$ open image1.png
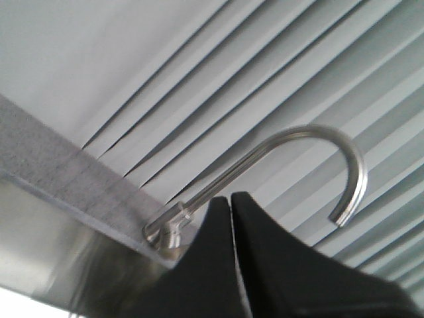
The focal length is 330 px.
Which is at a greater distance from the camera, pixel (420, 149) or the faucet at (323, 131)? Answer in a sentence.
It would be pixel (420, 149).
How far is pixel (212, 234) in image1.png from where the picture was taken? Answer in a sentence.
I'd say 0.087 m.
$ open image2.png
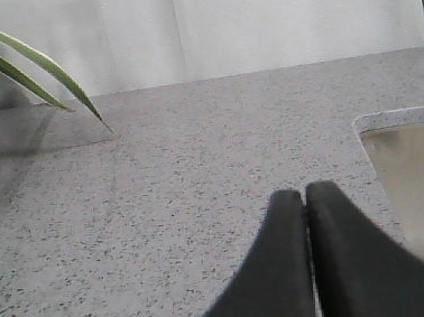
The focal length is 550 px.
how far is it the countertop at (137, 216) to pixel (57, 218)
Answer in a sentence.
They're about 0.064 m apart.
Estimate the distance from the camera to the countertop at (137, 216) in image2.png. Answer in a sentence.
That's 0.406 m.
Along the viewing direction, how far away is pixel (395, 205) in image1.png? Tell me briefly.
Around 0.792 m.
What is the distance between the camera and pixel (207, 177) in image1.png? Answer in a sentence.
It's roughly 0.685 m from the lens.
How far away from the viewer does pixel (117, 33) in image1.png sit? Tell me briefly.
0.576 m.
